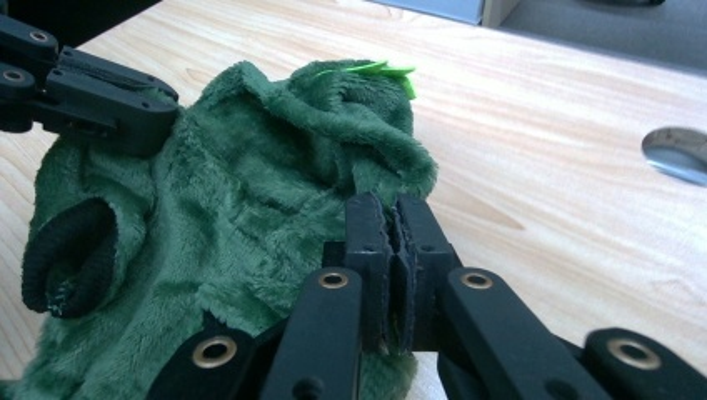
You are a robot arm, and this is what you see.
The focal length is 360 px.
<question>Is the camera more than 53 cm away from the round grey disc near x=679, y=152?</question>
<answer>nope</answer>
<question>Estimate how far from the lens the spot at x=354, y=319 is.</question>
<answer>5.8 cm</answer>
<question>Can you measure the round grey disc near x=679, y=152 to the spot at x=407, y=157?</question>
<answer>22.6 cm</answer>
